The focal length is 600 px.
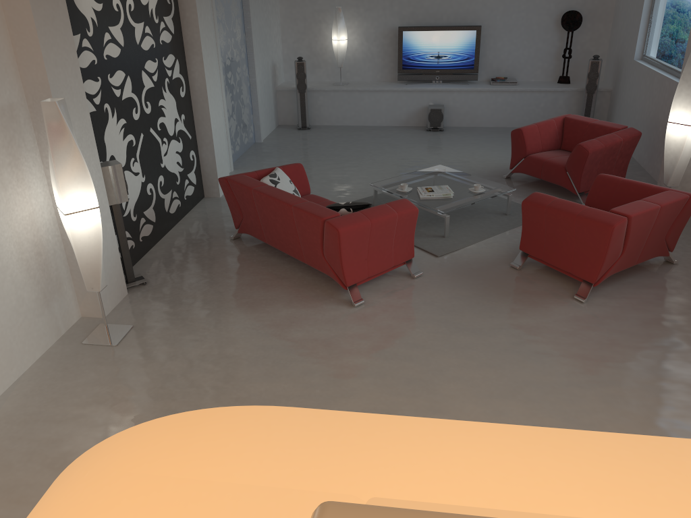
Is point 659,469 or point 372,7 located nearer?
point 659,469

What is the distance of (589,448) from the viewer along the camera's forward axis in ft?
3.38

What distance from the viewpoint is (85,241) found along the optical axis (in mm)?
4144

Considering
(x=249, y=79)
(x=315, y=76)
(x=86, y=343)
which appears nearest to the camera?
(x=86, y=343)

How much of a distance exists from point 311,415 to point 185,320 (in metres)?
3.83

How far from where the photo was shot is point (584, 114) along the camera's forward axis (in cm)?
948

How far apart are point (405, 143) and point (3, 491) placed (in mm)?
7341

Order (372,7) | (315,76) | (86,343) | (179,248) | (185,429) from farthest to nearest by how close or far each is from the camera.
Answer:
(315,76) > (372,7) > (179,248) > (86,343) > (185,429)

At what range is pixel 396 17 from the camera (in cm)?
1011

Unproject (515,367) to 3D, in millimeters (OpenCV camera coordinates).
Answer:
(1162, 742, 4098)

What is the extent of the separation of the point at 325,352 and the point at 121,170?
224cm

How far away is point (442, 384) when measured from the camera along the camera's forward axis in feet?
12.9

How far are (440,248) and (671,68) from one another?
13.7 ft

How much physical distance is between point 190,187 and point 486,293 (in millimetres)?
3689

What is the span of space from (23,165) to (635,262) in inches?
188

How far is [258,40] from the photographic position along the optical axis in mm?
9198

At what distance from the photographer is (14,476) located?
10.9 feet

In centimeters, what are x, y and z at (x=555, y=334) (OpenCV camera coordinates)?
(156, 56, 444)

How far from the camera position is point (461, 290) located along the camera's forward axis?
16.7ft

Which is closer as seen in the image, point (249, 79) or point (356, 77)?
point (249, 79)

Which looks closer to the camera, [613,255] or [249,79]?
[613,255]

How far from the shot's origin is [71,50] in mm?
4236

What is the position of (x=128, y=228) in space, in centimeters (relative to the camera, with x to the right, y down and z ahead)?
(-201, -28, 554)
